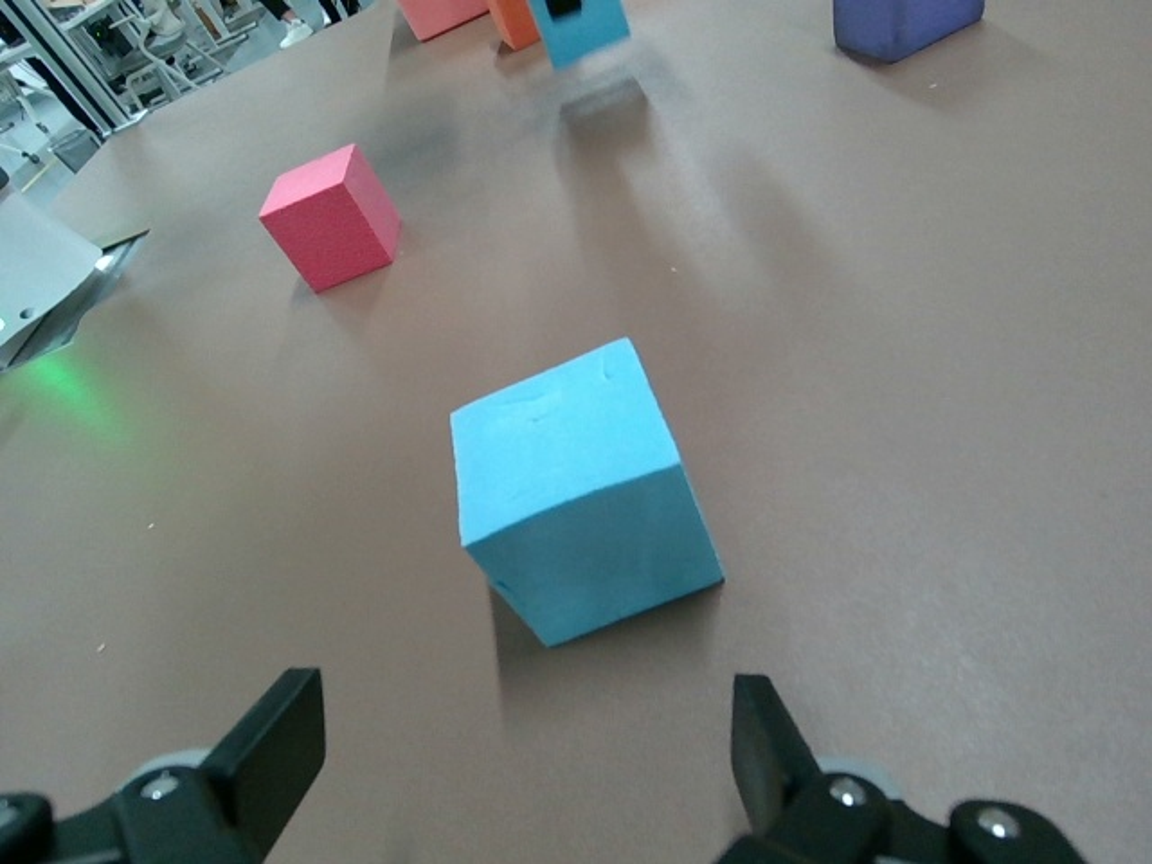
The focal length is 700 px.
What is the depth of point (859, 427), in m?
0.244
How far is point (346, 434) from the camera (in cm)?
34.8
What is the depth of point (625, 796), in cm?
18.8
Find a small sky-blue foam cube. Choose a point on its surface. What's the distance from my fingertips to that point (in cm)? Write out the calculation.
Where the fingertips would meet: pixel (534, 688), depth ~ 16.4 cm
Small sky-blue foam cube: pixel (582, 522), depth ~ 19.1 cm
Ahead = object depth - fingertip depth = 19.1 - 16.4 = 2.7 cm
Right of the fingertips ~ 1.1 cm
Down from the fingertips ~ -3.6 cm
Straight-line distance = sqrt(ahead**2 + right**2 + down**2) = sqrt(2.7**2 + 1.1**2 + (-3.6)**2) = 4.6 cm
